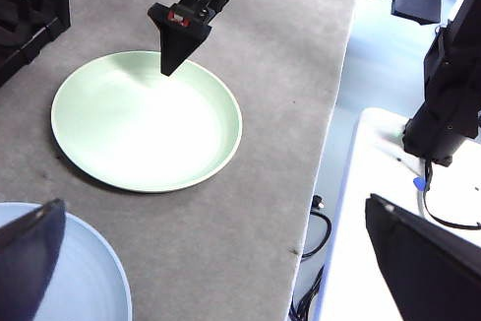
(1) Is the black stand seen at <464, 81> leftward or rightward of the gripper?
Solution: right
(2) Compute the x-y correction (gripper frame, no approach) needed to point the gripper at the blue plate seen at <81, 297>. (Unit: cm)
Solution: left 10.9; down 18.8
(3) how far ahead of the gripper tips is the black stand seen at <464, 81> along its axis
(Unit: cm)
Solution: 33.7
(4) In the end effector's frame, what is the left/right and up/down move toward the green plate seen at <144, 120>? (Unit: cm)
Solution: left 8.1; down 10.3
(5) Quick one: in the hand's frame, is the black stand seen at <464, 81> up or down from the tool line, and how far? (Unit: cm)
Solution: down 5.1
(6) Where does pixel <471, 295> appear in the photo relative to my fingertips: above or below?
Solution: below
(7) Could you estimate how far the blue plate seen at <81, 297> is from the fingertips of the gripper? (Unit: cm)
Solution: 28.3
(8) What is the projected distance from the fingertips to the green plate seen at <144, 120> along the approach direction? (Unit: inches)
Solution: 14.2
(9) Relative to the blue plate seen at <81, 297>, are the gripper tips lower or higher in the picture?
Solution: higher
